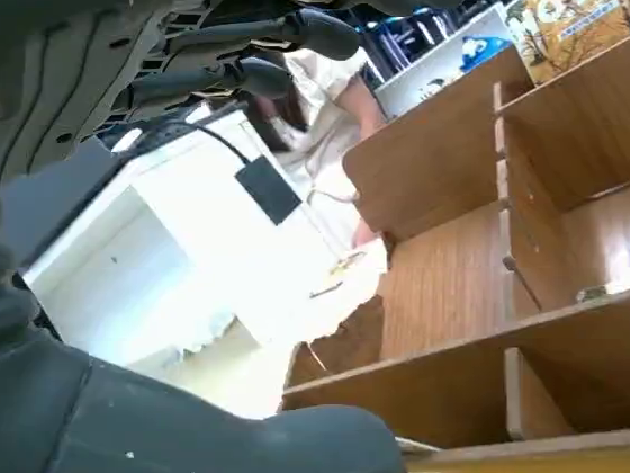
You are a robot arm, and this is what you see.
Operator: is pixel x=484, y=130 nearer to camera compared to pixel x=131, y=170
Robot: yes
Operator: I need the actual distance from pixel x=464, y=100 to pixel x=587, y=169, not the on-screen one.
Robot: 6.4 centimeters
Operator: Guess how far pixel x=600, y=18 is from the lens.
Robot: 17.7 centimeters
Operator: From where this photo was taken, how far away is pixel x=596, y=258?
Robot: 17.4 centimeters
